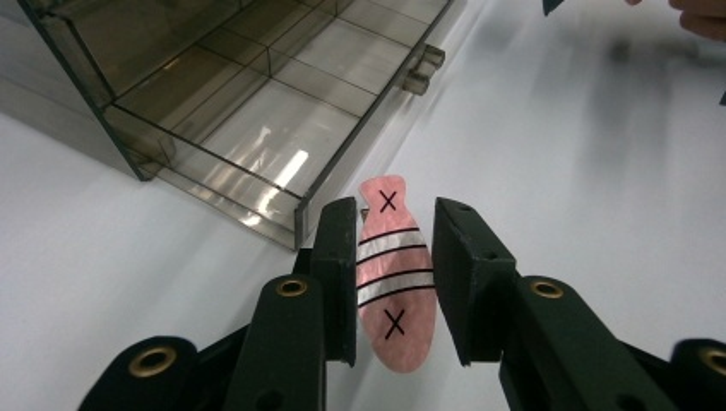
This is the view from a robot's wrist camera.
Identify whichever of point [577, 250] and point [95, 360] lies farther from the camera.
Point [577, 250].
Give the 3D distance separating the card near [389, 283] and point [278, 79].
~5.4 in.
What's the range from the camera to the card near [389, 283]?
~4.3 in.
